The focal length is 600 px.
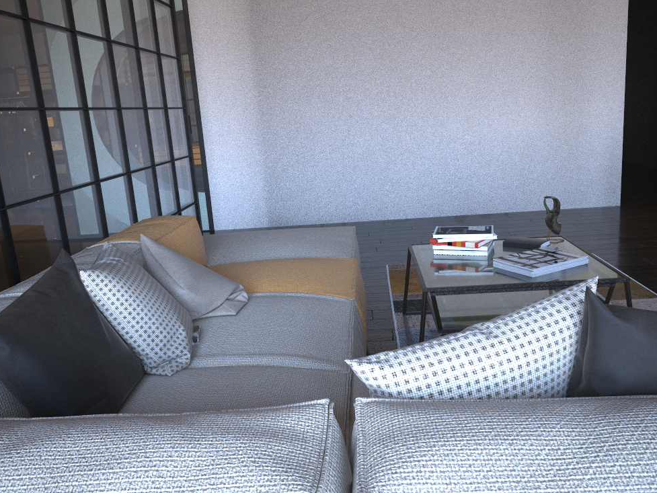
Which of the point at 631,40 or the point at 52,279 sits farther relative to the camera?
the point at 631,40

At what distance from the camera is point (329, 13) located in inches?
215

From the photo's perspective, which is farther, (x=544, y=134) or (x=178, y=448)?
(x=544, y=134)

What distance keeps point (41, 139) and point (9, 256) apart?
0.58 metres

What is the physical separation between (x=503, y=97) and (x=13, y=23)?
4275mm

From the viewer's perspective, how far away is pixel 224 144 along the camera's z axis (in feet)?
19.0

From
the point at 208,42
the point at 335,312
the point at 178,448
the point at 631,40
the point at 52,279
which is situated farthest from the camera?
the point at 631,40

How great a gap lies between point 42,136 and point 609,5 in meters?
4.91

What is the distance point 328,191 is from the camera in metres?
5.84

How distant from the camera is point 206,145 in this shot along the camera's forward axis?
580cm

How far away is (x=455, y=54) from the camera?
5.49m

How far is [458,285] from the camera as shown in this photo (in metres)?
2.27

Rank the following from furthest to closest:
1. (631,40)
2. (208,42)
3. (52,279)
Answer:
1. (631,40)
2. (208,42)
3. (52,279)

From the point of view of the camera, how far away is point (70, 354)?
139cm

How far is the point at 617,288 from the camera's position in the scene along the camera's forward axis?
333 cm

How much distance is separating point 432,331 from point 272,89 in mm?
3490

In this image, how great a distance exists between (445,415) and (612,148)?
217 inches

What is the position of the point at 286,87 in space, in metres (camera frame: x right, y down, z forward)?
(-0.39, -1.50, 5.64)

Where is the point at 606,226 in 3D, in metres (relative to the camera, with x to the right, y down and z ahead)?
(2.27, -0.16, 4.87)

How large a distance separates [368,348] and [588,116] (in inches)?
154

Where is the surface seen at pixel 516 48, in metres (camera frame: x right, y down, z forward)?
(1.71, -1.80, 5.44)

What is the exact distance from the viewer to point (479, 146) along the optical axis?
5662mm
